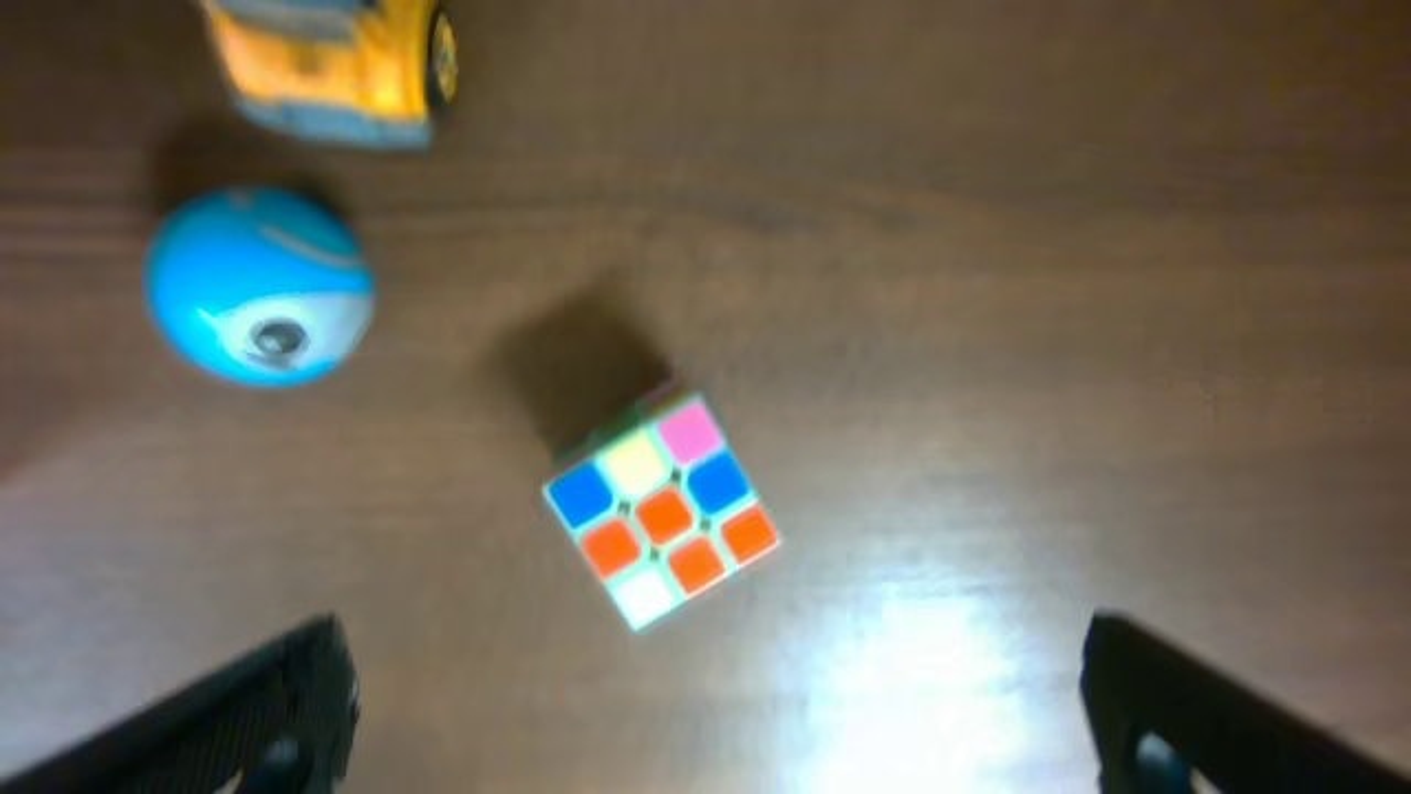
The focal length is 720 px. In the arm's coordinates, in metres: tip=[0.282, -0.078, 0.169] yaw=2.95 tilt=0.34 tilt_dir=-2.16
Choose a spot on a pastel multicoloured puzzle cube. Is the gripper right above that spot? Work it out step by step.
Pastel multicoloured puzzle cube: at (653, 499)
Where the gripper would land: (645, 463)
Gap right in the image ≈ 0.002 m
Gap up in the image ≈ -0.011 m
Image right, in the arm's axes = (cos(yaw), sin(yaw)) = (cos(2.95), sin(2.95)) = (-0.982, 0.190)
Image up, in the arm's axes = (-sin(yaw), cos(yaw)) = (-0.190, -0.982)
Move = gap right × image right + gap up × image up = 0.002 × (-0.982, 0.190) + (-0.011) × (-0.190, -0.982) = (0.000, 0.011) m
Target = tip + move = (0.282, -0.078) + (0.000, 0.011) = (0.282, -0.067) m
Length of the move = √(0.000² + 0.011²) = 0.011 m
Lined up (within 0.02 m)? 0.011 < 0.02, so yes
